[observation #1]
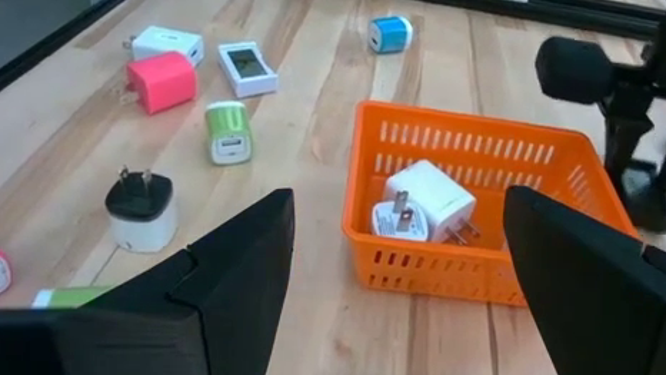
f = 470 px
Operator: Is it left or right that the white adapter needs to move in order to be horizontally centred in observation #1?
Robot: left
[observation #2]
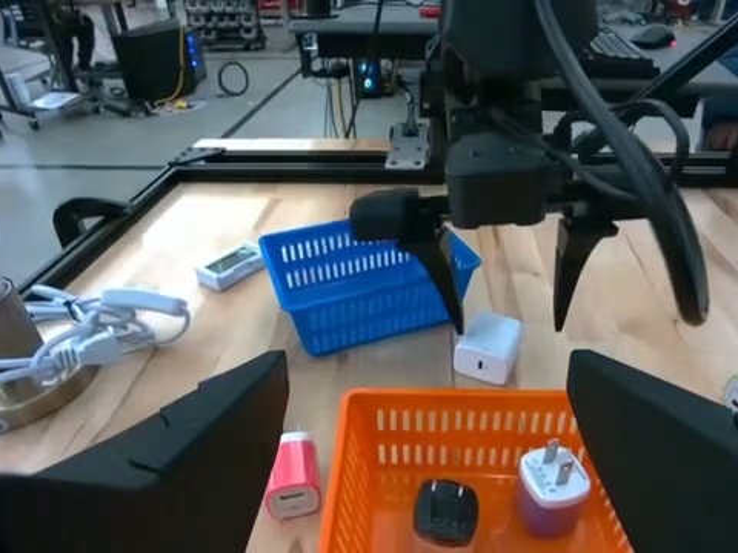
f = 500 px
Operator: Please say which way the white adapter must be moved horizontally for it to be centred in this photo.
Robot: left
